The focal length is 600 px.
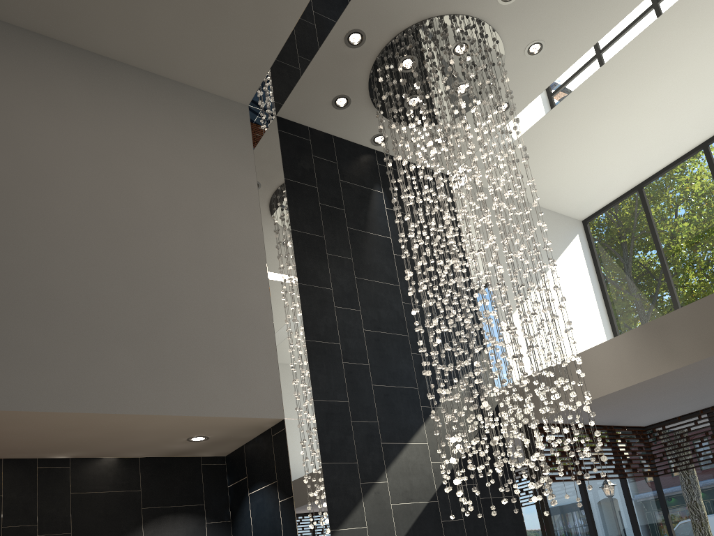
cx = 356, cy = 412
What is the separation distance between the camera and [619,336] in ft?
18.7

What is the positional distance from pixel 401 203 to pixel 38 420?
4.34 m

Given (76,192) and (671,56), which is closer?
(76,192)

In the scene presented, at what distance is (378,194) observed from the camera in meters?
6.44

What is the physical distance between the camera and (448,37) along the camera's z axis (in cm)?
535

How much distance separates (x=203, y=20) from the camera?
15.9 ft

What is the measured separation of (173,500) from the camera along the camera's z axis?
5.56 m

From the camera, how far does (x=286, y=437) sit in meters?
4.92

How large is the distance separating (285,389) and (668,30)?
491 cm

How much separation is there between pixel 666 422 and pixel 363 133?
509cm

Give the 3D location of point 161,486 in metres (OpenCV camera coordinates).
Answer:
(-1.80, 0.68, 5.53)

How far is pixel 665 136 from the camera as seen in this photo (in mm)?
7136

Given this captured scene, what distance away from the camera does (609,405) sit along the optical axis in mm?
6243

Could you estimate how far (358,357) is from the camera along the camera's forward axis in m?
5.60

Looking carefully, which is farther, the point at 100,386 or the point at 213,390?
the point at 213,390

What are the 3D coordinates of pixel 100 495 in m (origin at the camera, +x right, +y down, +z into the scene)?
(-2.22, 0.72, 5.22)

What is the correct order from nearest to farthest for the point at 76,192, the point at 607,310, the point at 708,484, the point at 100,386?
1. the point at 100,386
2. the point at 76,192
3. the point at 708,484
4. the point at 607,310

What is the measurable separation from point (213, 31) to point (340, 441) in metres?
3.56

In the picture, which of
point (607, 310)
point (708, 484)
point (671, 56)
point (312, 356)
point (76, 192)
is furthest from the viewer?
point (607, 310)

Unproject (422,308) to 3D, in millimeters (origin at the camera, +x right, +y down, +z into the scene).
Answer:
(681, -1083, 6281)

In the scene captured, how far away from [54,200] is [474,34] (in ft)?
12.6

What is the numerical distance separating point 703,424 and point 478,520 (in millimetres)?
3455

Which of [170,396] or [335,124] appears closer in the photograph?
[170,396]
